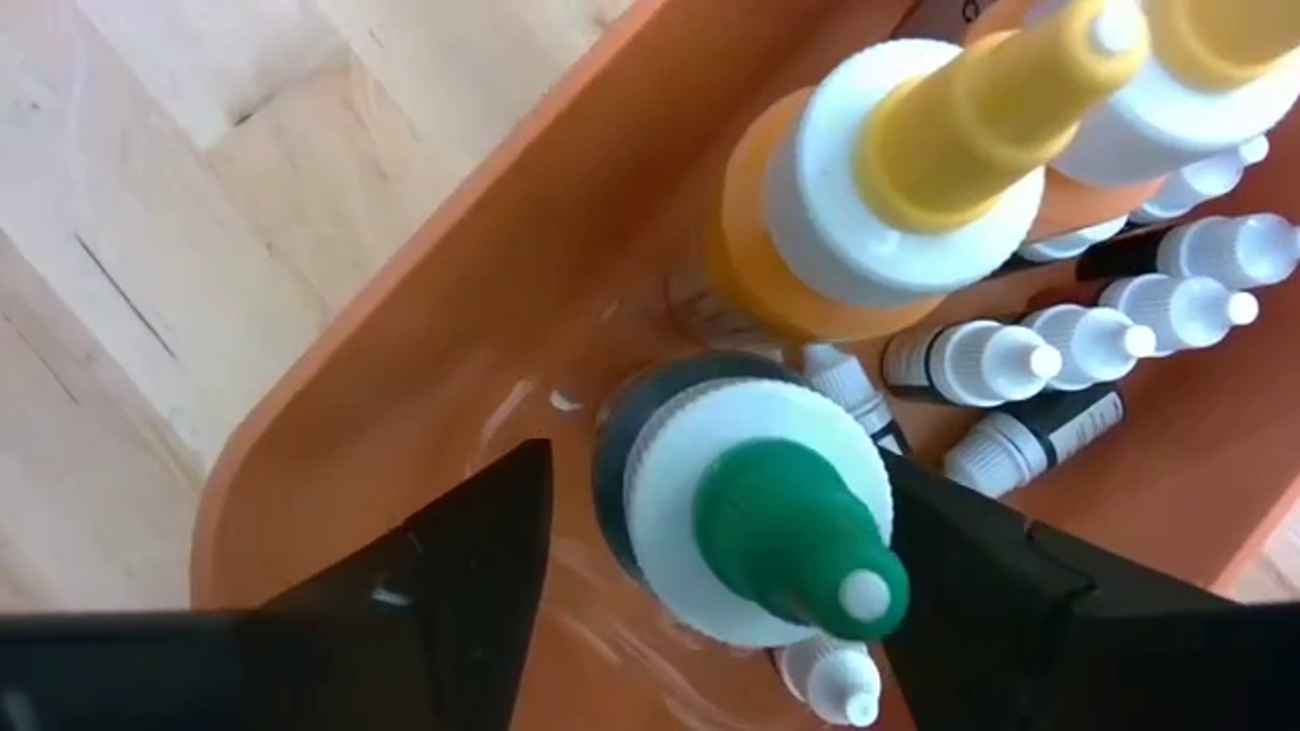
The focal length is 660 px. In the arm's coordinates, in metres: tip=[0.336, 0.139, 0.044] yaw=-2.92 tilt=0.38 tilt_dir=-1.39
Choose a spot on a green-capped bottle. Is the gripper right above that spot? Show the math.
Green-capped bottle: at (762, 518)
Spot straight below the gripper: (711, 475)
Offset right in the image ≈ -0.002 m
Offset up in the image ≈ 0.005 m (measured parallel to the ground, though from here the point appears below the landing spot)
Image right, in the arm's axes = (cos(yaw), sin(yaw)) = (cos(-2.92), sin(-2.92)) = (-0.976, -0.220)
Image up, in the arm's axes = (-sin(yaw), cos(yaw)) = (0.220, -0.976)
Move = offset right · image right + offset up · image up = -0.002 · (-0.976, -0.220) + 0.005 · (0.220, -0.976) = (0.003, -0.004) m
New position = tip + move = (0.336, 0.139) + (0.003, -0.004) = (0.339, 0.135) m
Length of the move = √(0.003² + (-0.004)²) = 0.005 m
Lined up (within 0.02 m)? 0.005 < 0.02, so yes
